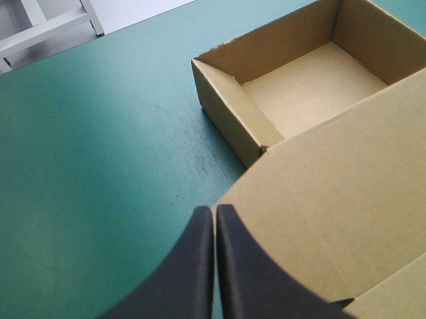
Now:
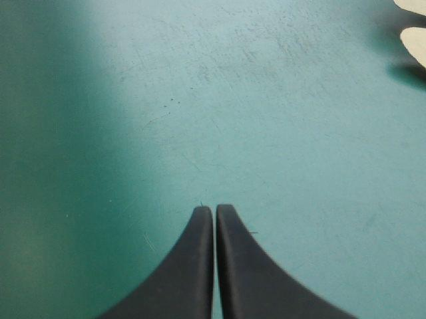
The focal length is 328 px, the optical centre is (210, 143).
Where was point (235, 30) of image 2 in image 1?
hidden
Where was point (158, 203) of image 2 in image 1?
hidden
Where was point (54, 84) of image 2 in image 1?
[77, 190]
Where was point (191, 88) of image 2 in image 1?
[193, 182]
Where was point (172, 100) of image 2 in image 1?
[178, 197]
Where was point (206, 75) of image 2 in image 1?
[204, 167]
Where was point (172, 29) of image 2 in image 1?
[168, 115]
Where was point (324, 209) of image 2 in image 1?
hidden
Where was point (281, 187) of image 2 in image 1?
hidden
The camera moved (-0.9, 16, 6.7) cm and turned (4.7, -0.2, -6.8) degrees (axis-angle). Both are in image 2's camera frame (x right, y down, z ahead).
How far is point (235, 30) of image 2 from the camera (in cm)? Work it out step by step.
In image 1: hidden, so can't triangulate
Depth by eye ≈ 48.2 cm
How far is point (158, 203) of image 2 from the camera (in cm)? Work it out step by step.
In image 1: hidden, so can't triangulate
Depth by eye ≈ 29.8 cm
